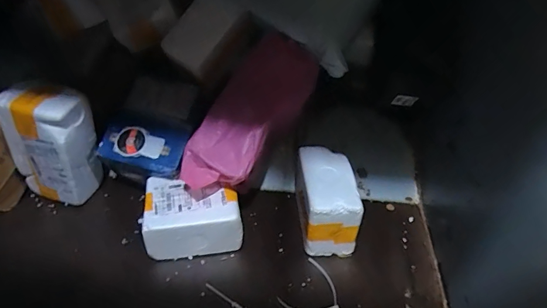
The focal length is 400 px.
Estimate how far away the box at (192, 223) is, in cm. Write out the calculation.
Endpoints: (141, 223), (242, 223)
Real span ≈ 19.0 cm
Span in the image = 242 − 141 = 101 px
Depth = focal length × real span ÷ span in the image = 400 × 19.0 ÷ 101 = 75.2 cm
